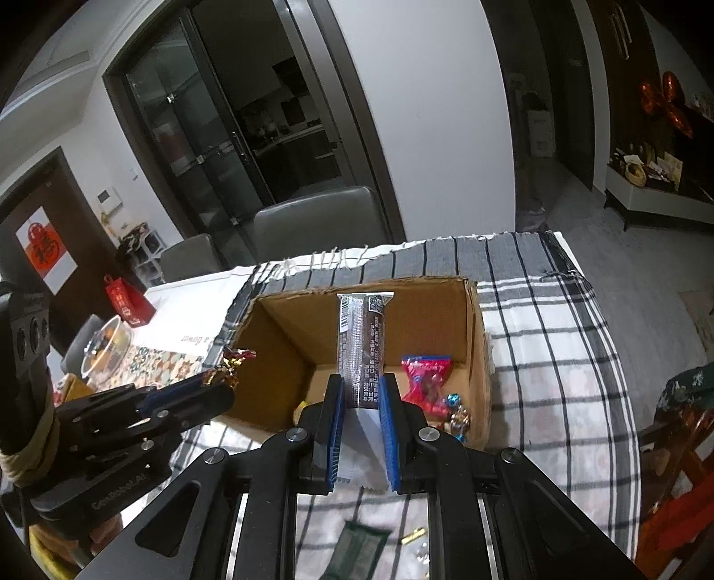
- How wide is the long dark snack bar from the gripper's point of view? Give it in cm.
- 2 cm
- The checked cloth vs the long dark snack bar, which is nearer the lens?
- the long dark snack bar
